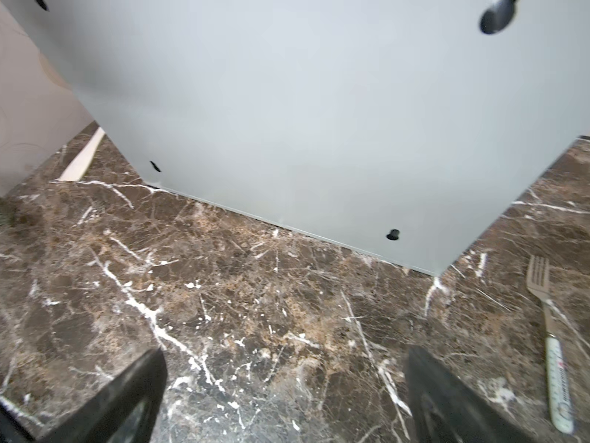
Where is the metal fork left-right relative to the gripper fingers, and how far?
Options: 33.8 cm left | 33.8 cm right
33.8 cm right
How far to go forward till I'm level with the metal fork?
Options: 41.9 cm | 19.9 cm | 88.4 cm | 9.4 cm
19.9 cm
